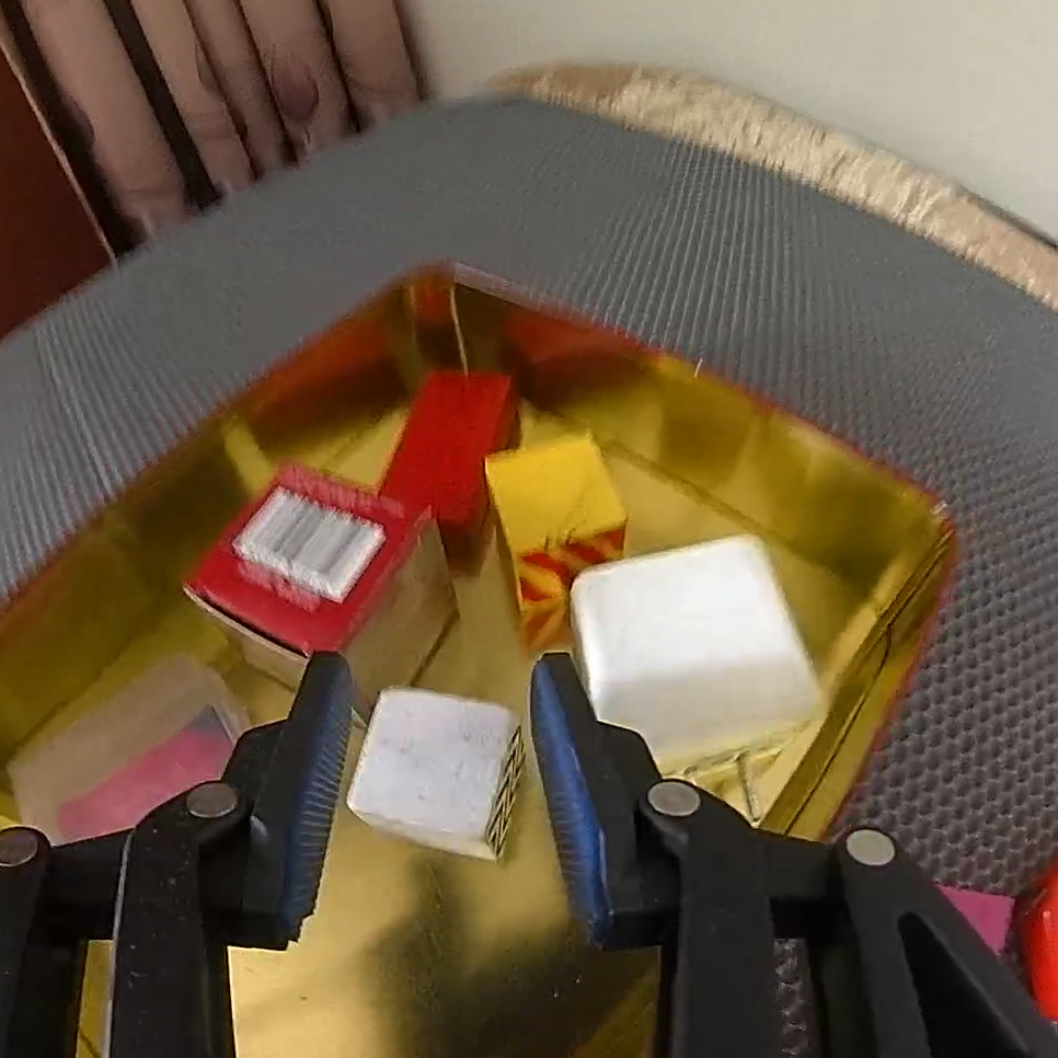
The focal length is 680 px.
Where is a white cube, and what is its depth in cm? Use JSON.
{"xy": [438, 775], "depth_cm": 12.6}
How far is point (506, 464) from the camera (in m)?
0.181
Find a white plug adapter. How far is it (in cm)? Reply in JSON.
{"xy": [685, 633], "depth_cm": 14.6}
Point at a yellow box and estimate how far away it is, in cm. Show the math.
Position in the image: (559, 513)
Edge pixels: (510, 553), (627, 525)
Apparent size = sqrt((627 - 510)^2 + (553 - 525)^2) = 120 px
Real size: about 3.1 cm
Distance = focal length * real size / apparent size = 680 * 3.1 / 120 = 17.6 cm
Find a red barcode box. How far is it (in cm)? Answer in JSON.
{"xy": [323, 567], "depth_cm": 15.0}
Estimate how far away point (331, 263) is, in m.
0.326
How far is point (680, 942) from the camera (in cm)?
5.5
